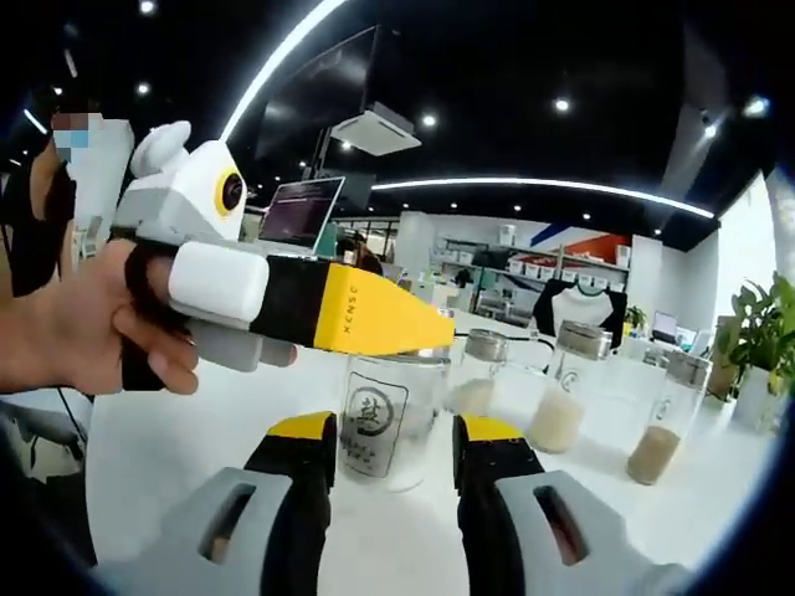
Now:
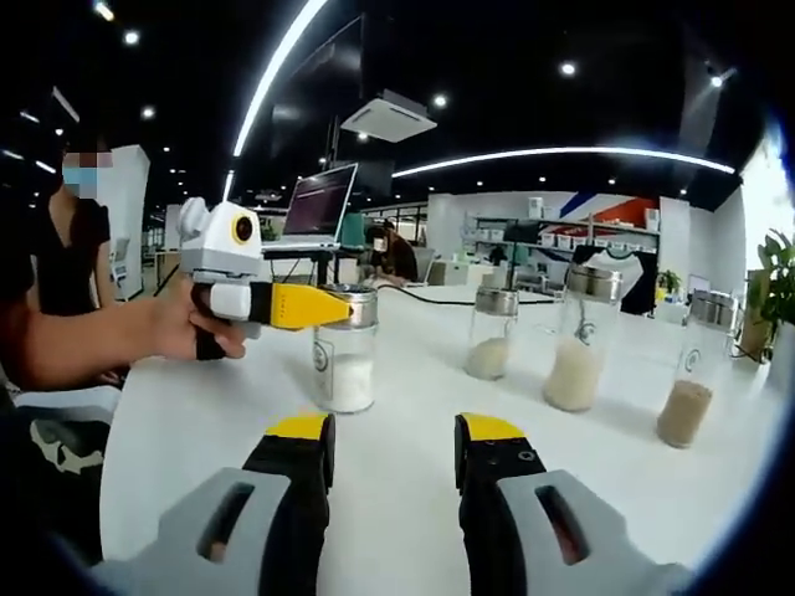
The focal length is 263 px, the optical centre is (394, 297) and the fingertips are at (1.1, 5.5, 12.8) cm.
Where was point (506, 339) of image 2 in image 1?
[490, 381]
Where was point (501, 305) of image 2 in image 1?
[491, 351]
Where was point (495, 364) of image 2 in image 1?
[478, 406]
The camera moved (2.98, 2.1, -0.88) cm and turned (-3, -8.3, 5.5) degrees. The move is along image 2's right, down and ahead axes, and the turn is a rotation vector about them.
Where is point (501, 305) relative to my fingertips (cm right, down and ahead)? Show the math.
Same point in image 1: (491, 351)
Lens distortion: small
Without the rotation = (491, 351) rotated by (3, 8.3, -5.5) degrees = (540, 328)
Disparity in x = 540 - 501 = 39 px
Pixels from centre = 540 - 394 = 146 px
Depth = (focal length * move right - pixels from centre * move ahead) / disparity = (263 * 2.98 - 146 * (-0.88)) / 39 = (783.74 - (-128.48)) / 39 = 912.22 / 39 = 23.4 cm
Right of the camera ≈ 10.1 cm
Down from the camera ≈ 0.8 cm
From the fingertips = (right, down, depth) - fingertips = (10.1, 0.8, 23.4) - (1.1, 5.5, 12.8) = (9.0, -4.7, 10.6) cm
Would the fingertips close on that exact spot? no
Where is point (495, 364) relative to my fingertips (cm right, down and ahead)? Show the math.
Same point in image 1: (478, 406)
Lens distortion: too large to triangulate
Depth by eye ≈ 23.8 cm
Right of the camera ≈ 9.8 cm
Down from the camera ≈ 6.6 cm
From the fingertips = (right, down, depth) - fingertips = (9.8, 6.6, 23.8) - (1.1, 5.5, 12.8) = (8.7, 1.1, 11.0) cm
Would the fingertips close on that exact spot? no
